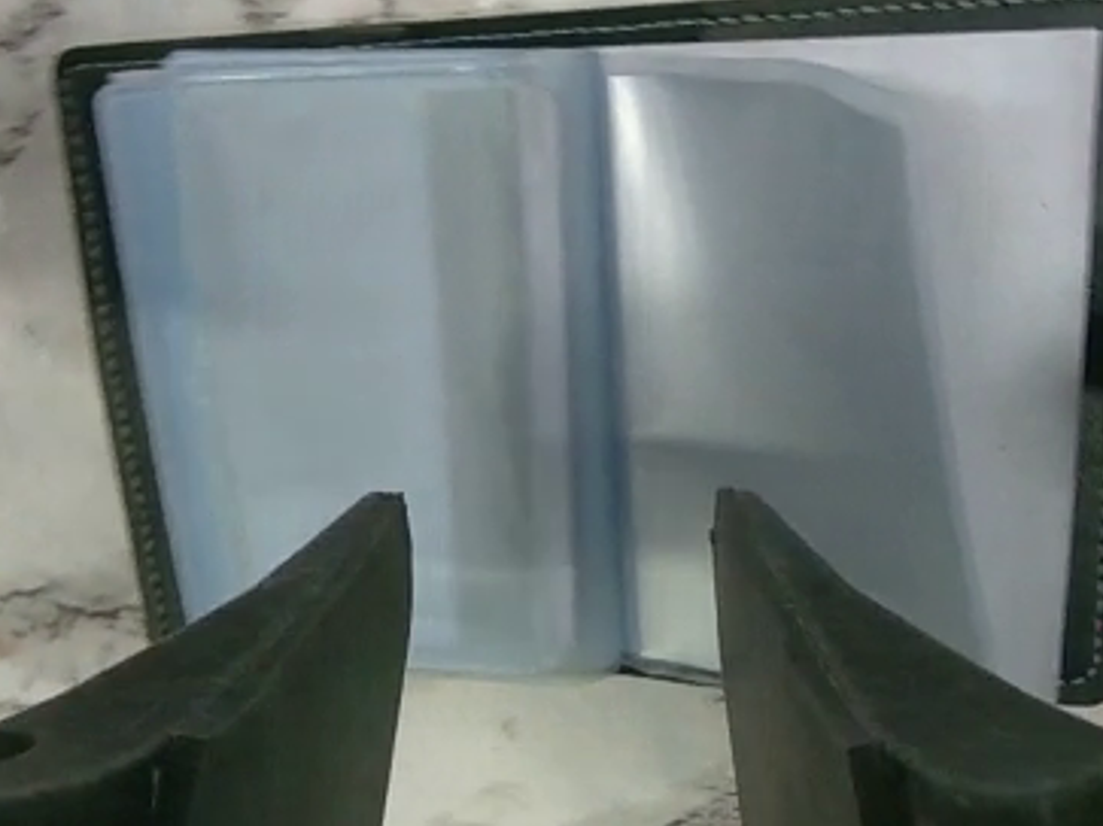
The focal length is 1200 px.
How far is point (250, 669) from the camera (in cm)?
9.0
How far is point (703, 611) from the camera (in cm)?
17.9
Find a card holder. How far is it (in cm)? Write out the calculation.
Pixel: (542, 274)
Endpoints: (655, 8), (696, 671)
Size in pixels = √((696 - 655)² + (671 - 8)²) = 664 px
Physical size ≈ 9.8 cm
Depth = focal length × physical size / size in pixels = 1200 × 9.8 / 664 = 17.7 cm
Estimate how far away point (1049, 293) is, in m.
0.15
